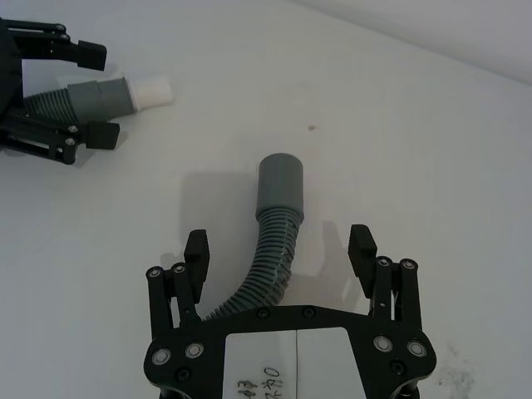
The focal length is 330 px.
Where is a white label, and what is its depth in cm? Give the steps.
Location: (293, 356)
Edges: (224, 363), (356, 363)
Apparent span = 356 − 224 = 132 px
Physical span ≈ 4.0 cm
Distance = focal length × physical span / apparent span = 330 × 4.0 / 132 = 10.0 cm
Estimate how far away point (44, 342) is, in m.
0.16
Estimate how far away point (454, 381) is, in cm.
16.5
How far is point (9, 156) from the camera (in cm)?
20.6
